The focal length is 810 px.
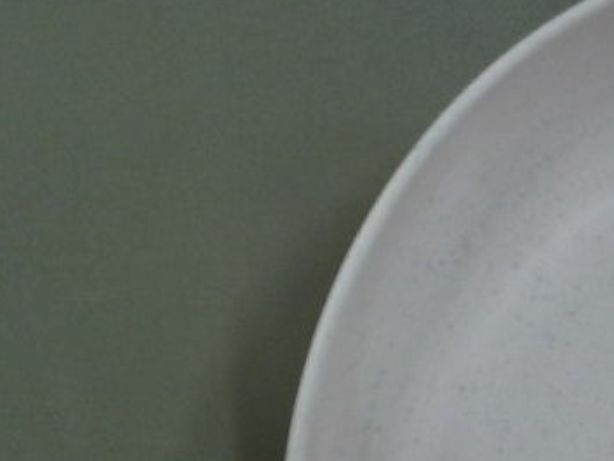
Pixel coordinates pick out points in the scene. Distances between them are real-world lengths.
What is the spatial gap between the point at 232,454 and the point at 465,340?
0.053 m

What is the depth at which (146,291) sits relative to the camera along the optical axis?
162mm

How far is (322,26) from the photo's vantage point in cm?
17.5

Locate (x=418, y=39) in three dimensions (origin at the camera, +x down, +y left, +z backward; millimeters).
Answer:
(-42, -24, -180)

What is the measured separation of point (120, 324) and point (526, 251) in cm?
8.4

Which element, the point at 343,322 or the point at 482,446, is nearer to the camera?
the point at 343,322

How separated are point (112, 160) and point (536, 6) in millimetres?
101

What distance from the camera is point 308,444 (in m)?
0.140

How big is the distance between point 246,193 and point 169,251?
2.0 centimetres

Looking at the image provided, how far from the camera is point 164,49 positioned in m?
0.168

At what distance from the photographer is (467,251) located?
16.2 cm

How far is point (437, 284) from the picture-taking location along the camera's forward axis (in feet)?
0.523

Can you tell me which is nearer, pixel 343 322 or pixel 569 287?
pixel 343 322

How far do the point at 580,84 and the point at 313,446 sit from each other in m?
0.086

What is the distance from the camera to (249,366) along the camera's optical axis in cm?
16.5

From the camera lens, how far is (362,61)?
0.176m

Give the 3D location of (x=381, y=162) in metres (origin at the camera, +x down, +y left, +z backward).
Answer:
(-0.015, -0.016, -0.175)

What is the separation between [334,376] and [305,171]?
0.156 ft

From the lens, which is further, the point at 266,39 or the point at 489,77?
the point at 266,39

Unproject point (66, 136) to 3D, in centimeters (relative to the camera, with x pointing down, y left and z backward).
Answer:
(-1.9, 4.8, -16.2)

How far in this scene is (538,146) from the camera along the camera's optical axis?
16.2 cm
